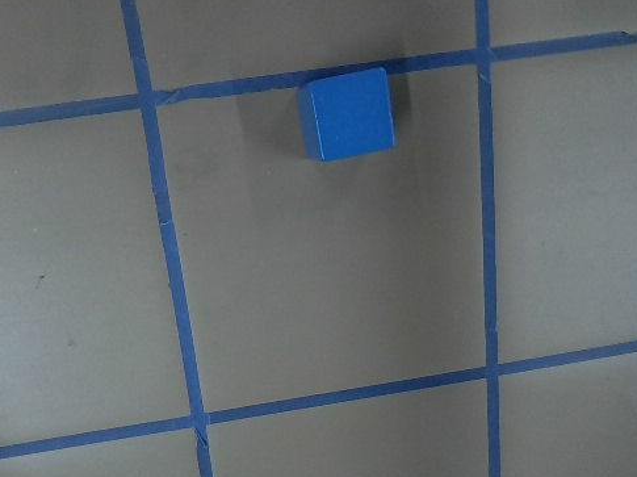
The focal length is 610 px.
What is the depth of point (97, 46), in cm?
40.3
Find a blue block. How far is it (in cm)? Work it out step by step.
Position in the image: (344, 108)
Edges: (339, 75), (354, 155)
Size in pixels = sqrt((354 - 339)**2 + (155 - 75)**2) = 81 px
True size ~ 5.0 cm
Distance = focal length * true size / size in pixels = 610 * 5.0 / 81 = 37.7 cm
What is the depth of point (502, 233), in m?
0.466
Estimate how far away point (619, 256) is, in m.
0.481
